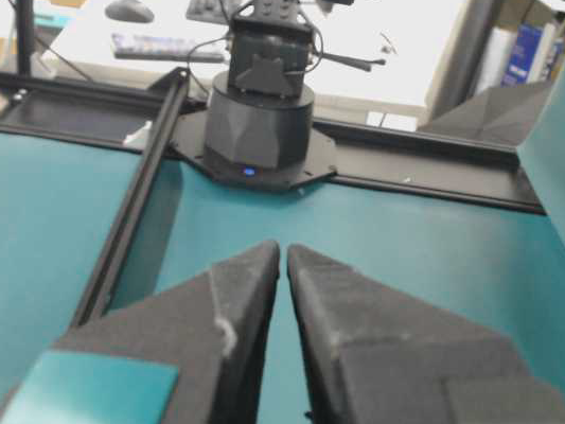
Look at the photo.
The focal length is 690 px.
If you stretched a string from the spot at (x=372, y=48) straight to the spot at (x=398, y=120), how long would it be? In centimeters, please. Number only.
25.0
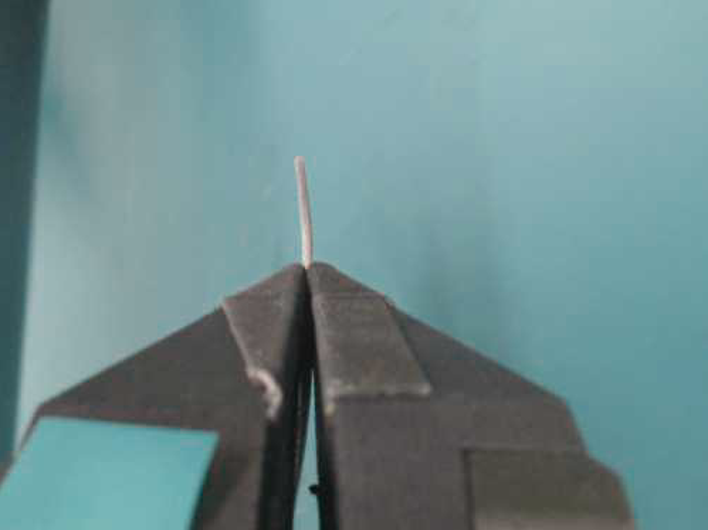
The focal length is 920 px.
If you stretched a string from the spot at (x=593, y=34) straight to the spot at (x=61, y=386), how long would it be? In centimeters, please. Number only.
15.0
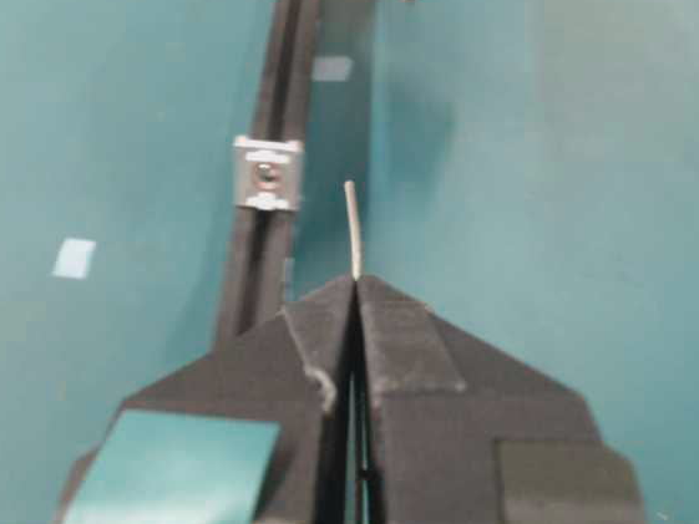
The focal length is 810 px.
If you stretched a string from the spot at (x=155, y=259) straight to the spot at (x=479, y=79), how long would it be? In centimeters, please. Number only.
18.4
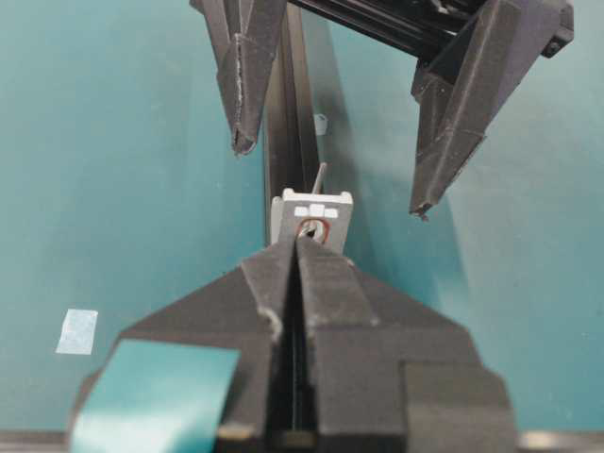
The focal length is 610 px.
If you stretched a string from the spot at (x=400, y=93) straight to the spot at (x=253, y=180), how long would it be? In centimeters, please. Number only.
11.1
